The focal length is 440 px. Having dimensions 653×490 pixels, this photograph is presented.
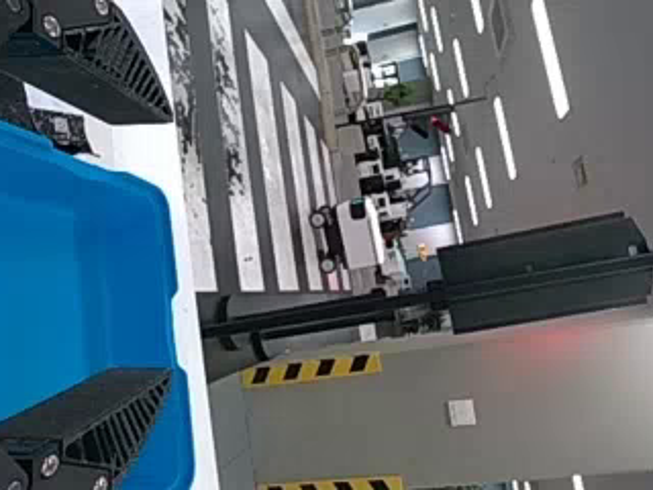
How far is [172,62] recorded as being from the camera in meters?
2.382

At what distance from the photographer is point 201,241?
2.339m

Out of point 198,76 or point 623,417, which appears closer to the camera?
point 623,417

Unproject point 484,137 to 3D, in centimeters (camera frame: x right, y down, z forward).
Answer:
(239.4, -162.6, 665.4)

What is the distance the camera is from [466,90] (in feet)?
21.189

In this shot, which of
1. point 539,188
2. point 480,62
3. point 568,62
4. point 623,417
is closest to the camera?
point 623,417

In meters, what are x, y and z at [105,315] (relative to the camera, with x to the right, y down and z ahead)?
(-0.239, 0.076, 0.481)

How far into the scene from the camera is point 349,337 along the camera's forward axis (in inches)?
231.79

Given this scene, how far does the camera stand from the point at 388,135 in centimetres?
721.5

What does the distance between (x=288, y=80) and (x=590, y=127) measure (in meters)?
3.066

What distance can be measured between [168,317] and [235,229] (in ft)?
7.768

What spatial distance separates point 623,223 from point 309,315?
120.3cm

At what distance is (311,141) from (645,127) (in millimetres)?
3582

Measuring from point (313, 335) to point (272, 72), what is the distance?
2.586 metres

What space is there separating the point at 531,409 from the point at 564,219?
3.214 metres

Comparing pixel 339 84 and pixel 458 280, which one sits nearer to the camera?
pixel 458 280

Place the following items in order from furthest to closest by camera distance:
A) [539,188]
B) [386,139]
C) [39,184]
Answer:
[386,139] → [539,188] → [39,184]

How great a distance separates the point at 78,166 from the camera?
15.50 inches

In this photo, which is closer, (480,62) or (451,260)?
(451,260)

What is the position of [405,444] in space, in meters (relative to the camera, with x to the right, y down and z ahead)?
(0.406, 1.029, 2.280)

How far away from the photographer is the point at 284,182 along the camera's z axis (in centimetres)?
413.4

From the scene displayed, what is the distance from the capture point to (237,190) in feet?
9.753

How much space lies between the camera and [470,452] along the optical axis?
2.210m
